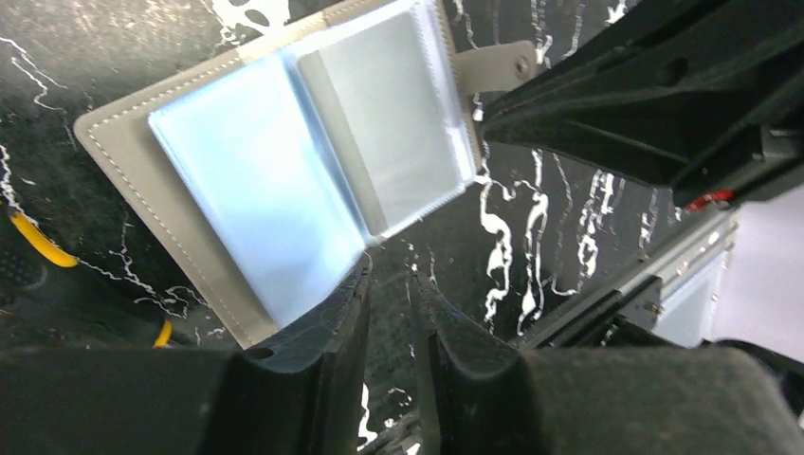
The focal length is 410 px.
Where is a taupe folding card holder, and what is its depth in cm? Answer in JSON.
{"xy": [277, 156], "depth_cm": 15.5}
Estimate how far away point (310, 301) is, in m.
0.172
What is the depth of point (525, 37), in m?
0.235
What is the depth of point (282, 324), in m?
0.162
